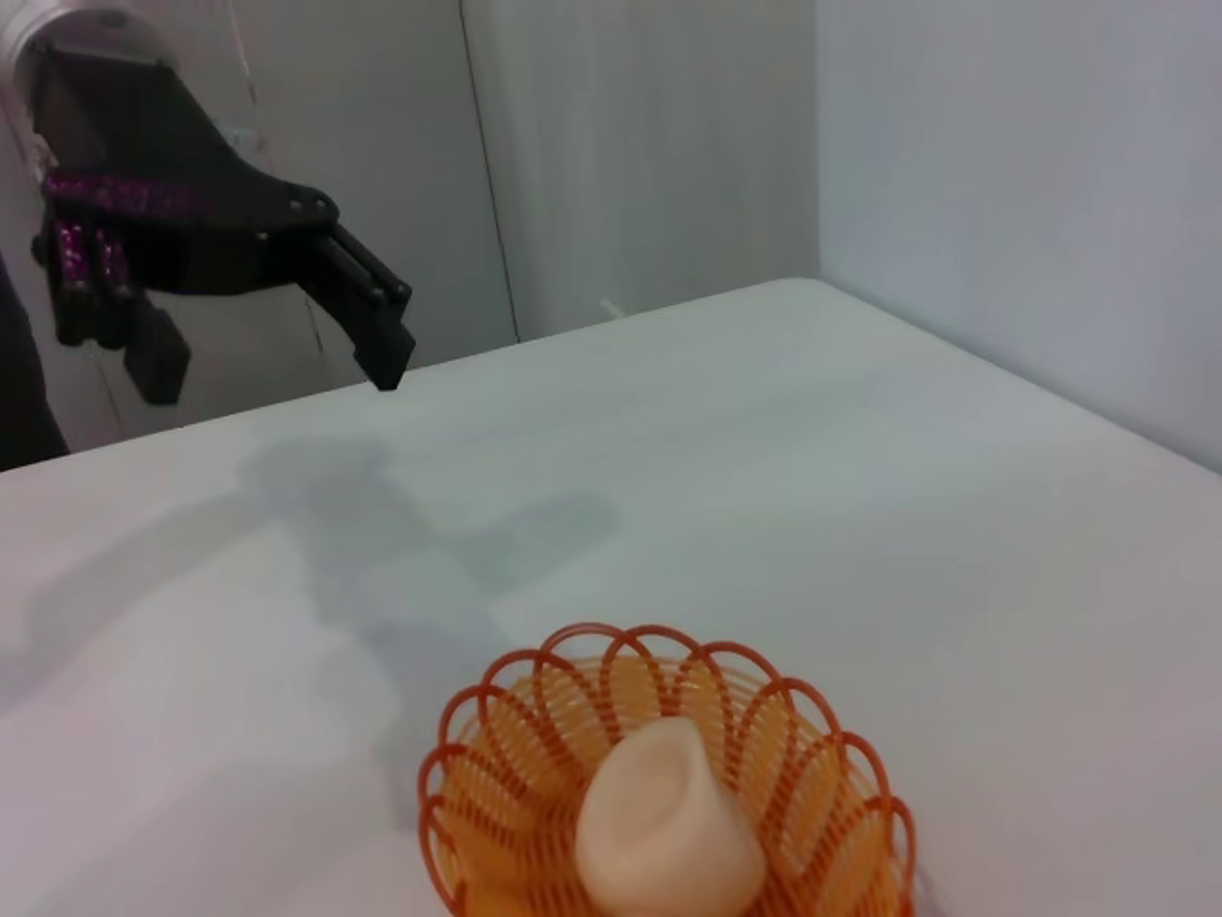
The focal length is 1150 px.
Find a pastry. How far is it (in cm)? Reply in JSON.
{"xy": [669, 837], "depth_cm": 34.5}
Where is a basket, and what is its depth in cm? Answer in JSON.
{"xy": [503, 768], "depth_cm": 39.6}
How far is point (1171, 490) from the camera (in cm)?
58.7
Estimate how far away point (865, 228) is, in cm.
82.0
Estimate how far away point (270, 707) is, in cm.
49.3
